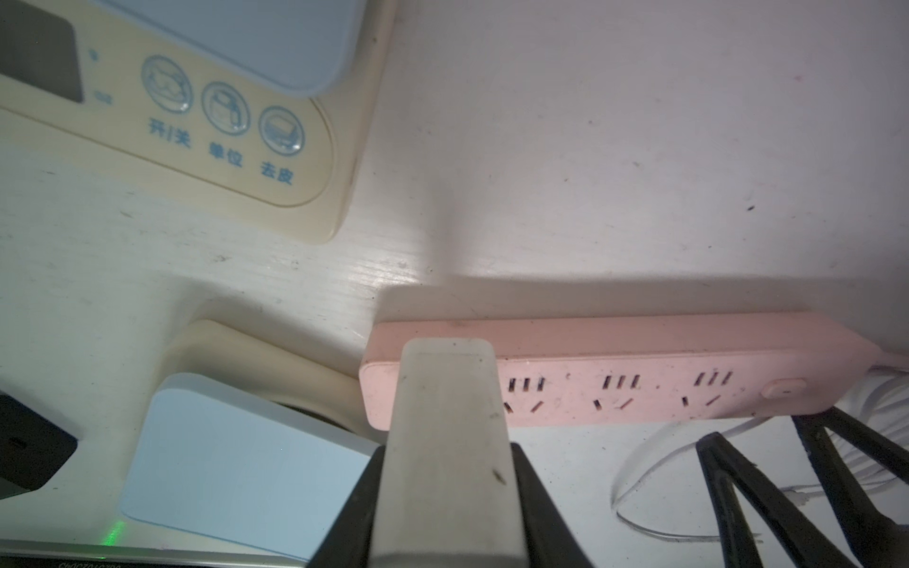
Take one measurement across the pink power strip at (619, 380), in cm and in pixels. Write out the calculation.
Real size ≈ 4.7 cm
Opposite edges: (618, 318), (621, 422)
Size in the image = √((621 - 618)² + (422 - 318)²) = 104 px
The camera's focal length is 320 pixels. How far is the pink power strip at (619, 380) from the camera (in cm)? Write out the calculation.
Depth = focal length × real size / size in the image = 320 × 4.7 / 104 = 14.5 cm
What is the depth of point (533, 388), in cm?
14.0
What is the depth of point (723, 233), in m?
0.135
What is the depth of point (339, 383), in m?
0.163
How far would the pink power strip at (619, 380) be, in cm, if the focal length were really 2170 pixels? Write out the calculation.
Depth = focal length × real size / size in the image = 2170 × 4.7 / 104 = 98.1 cm
